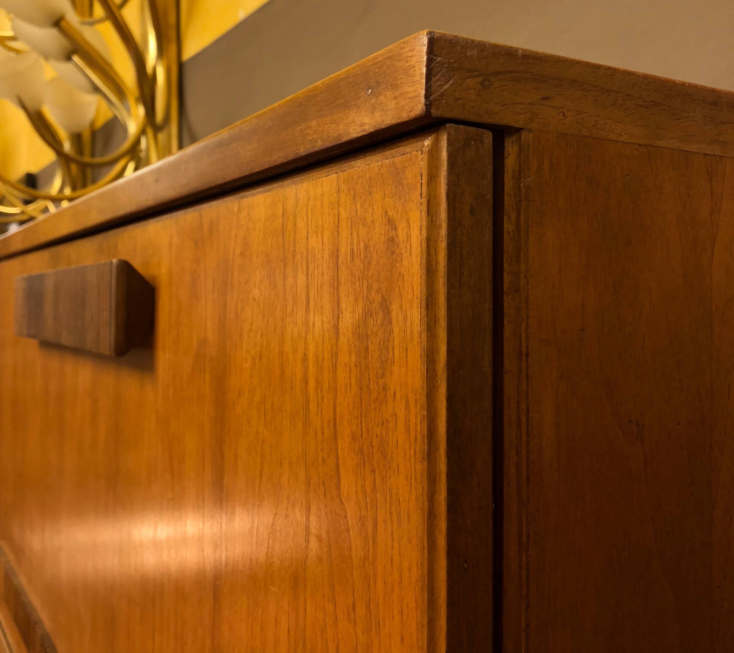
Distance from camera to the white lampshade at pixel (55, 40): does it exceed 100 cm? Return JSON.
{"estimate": false}

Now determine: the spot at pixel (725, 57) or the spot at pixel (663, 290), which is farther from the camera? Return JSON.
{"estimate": "spot at pixel (725, 57)"}

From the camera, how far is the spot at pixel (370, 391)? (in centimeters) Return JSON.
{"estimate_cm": 36.8}

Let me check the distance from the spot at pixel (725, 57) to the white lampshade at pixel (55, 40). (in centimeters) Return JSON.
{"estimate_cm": 60.8}

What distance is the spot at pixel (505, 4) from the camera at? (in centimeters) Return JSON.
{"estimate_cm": 57.2}

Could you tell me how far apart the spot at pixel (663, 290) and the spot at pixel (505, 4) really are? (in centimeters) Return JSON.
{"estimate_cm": 26.1}

